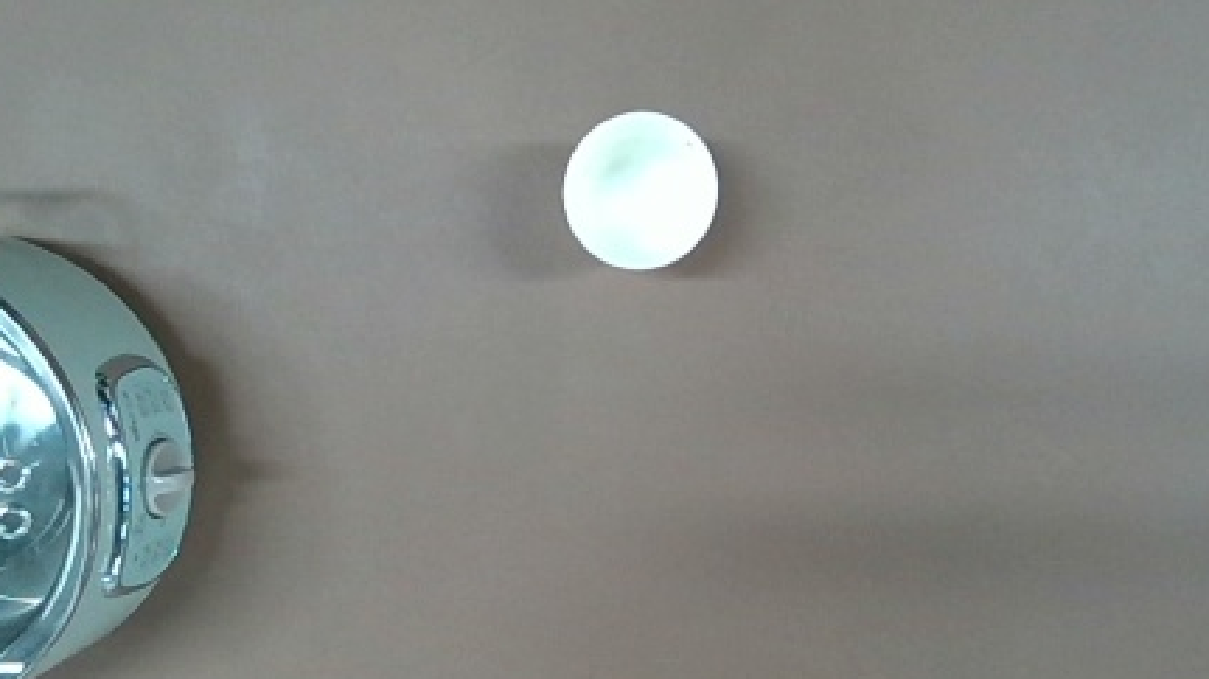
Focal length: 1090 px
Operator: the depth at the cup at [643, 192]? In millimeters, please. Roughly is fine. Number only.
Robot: 576
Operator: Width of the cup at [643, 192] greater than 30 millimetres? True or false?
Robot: True
